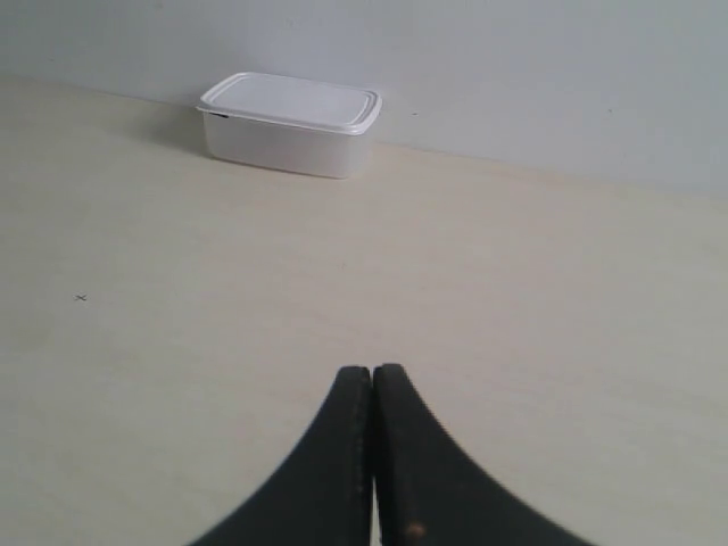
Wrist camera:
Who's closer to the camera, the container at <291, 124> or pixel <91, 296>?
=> Pixel <91, 296>
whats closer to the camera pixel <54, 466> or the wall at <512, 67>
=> Pixel <54, 466>
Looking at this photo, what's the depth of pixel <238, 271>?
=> 46.3 cm
